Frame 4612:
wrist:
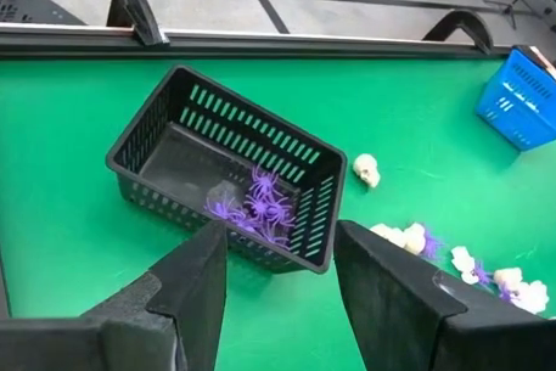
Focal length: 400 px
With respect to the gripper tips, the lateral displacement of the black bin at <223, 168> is 2.9 cm left.
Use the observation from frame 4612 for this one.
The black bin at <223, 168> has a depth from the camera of 33.9 cm.
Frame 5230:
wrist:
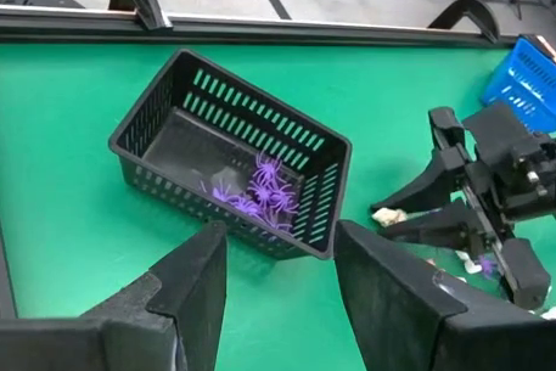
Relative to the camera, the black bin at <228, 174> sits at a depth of 32.6 cm.
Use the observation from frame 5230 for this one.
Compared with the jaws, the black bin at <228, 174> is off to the left.
